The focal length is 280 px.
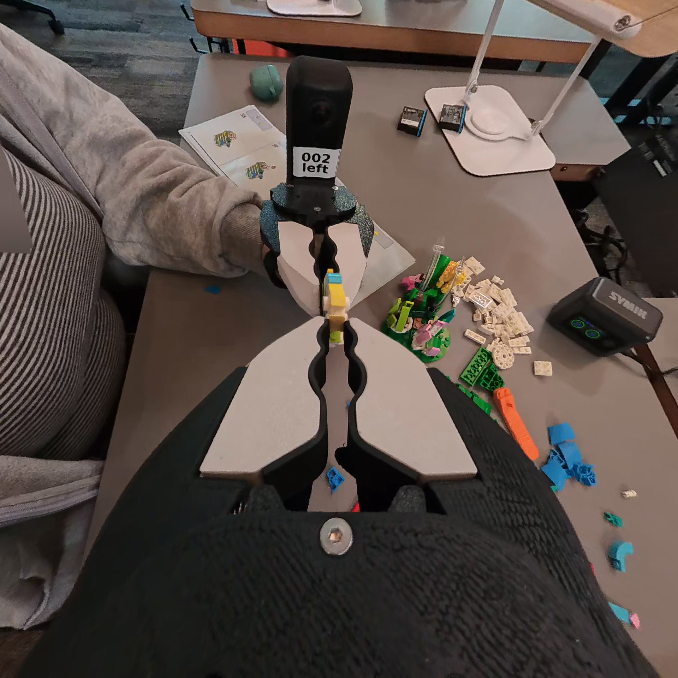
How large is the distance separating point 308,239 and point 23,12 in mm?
3209

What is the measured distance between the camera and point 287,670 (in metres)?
0.037

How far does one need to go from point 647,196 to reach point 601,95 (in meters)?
2.329

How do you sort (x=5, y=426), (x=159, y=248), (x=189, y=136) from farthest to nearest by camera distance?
1. (x=189, y=136)
2. (x=159, y=248)
3. (x=5, y=426)

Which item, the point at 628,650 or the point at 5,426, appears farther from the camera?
the point at 5,426

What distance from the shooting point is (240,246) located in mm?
294

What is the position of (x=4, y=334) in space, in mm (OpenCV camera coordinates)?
(-234, -3, 199)

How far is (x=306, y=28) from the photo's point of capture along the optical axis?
49.9 centimetres

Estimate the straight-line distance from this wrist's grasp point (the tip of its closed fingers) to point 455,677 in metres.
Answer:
0.121

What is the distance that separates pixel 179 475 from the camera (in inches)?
2.50

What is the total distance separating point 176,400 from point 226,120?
0.440m

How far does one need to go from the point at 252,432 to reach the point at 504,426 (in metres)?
0.307

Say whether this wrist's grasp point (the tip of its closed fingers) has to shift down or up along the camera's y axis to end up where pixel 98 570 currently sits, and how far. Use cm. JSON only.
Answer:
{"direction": "down", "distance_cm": 4.8}

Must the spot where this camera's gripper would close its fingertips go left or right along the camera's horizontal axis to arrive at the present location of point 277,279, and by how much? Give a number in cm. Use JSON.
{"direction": "left", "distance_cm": 5.0}

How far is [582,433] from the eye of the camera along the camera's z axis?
0.990 feet

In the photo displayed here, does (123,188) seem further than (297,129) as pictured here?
Yes

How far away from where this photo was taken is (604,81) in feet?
6.324

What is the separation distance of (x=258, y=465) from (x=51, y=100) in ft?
1.299

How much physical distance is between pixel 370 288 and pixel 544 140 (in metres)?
0.447

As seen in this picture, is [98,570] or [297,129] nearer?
[98,570]

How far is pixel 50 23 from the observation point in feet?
5.633

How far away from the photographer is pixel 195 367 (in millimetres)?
299

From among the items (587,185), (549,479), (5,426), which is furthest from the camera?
(587,185)

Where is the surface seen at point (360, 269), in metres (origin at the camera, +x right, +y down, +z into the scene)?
(0.015, -0.050, 0.202)

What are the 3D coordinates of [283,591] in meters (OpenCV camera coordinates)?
(-0.009, 0.039, 0.044)

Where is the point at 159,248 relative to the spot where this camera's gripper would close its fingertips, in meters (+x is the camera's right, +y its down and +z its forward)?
(-0.195, -0.091, 0.166)

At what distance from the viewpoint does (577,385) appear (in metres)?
0.322
